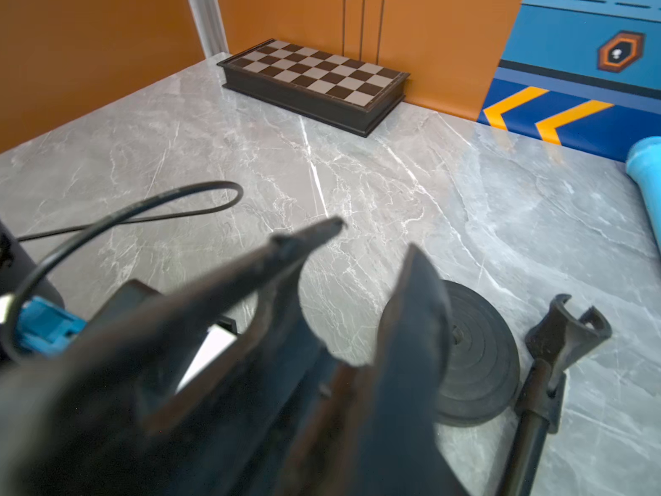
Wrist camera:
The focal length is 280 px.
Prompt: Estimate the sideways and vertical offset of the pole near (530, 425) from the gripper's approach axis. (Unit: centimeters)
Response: 12.8 cm right, then 9.6 cm down.

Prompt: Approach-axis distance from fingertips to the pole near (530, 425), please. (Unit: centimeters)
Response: 5.6 cm.

